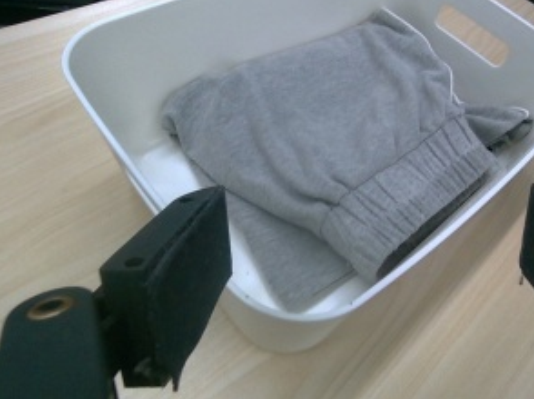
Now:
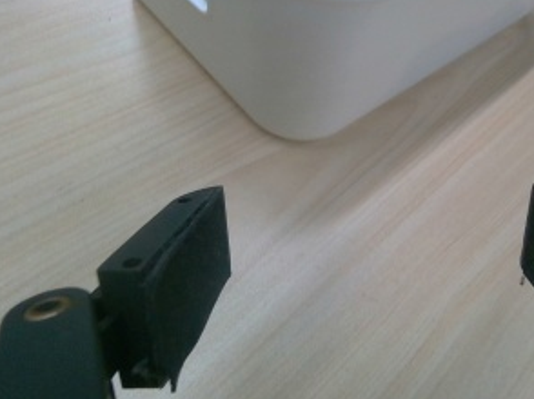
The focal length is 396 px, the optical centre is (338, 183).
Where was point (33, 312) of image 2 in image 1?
on the gripper
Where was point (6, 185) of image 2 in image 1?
out of view
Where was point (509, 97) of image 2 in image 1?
[488, 267]
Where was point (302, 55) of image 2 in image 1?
[285, 334]
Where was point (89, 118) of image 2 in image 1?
hidden
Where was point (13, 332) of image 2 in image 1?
on the gripper
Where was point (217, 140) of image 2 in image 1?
[210, 353]
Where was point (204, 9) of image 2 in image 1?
hidden
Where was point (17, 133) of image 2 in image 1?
hidden
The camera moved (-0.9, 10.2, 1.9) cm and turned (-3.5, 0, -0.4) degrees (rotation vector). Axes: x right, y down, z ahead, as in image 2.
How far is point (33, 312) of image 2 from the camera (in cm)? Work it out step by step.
Match in image 1: it moves with the camera, so can't triangulate
Depth by eye ≈ 6.1 cm
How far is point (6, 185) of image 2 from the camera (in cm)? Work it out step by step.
Match in image 1: out of view, so can't triangulate
Depth by eye ≈ 17.0 cm
